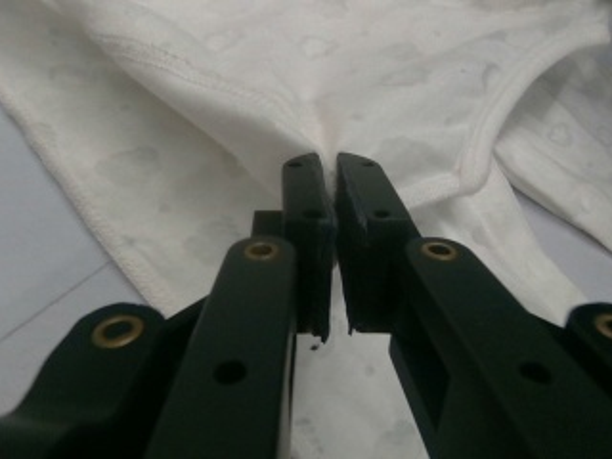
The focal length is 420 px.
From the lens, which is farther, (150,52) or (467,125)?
(467,125)

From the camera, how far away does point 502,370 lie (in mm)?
53

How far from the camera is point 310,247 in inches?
3.40

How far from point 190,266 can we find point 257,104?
0.055m

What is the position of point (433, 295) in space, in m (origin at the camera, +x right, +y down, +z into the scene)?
(0.020, 0.010, 0.066)

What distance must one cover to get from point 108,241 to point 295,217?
2.83 inches

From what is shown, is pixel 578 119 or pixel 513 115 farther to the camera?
pixel 578 119

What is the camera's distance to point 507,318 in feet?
0.203

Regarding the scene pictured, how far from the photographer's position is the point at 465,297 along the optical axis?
66mm

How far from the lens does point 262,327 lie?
0.060 metres

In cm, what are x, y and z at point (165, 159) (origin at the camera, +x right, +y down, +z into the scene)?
(-4.9, -2.4, 14.4)

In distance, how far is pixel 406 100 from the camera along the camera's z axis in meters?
0.134

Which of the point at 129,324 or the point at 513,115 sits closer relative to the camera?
the point at 129,324

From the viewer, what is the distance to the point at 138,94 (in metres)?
0.151

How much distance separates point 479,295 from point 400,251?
18 millimetres

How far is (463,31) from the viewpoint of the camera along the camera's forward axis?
17.1 centimetres

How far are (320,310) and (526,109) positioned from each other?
181 millimetres
